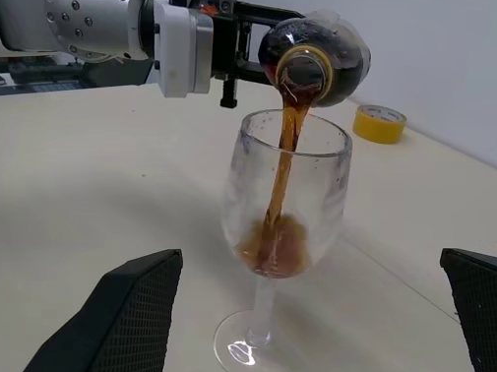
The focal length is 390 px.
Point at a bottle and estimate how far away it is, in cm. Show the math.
Pixel: (315, 52)
Edge pixels: (288, 20), (343, 98)
Size in the image = sqrt((343 - 288)^2 + (98 - 20)^2) = 95 px
Real size ≈ 5.2 cm
Distance = focal length * real size / size in the image = 390 * 5.2 / 95 = 21.3 cm
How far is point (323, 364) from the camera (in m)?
0.30
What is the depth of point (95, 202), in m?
0.42
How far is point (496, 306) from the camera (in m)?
0.08
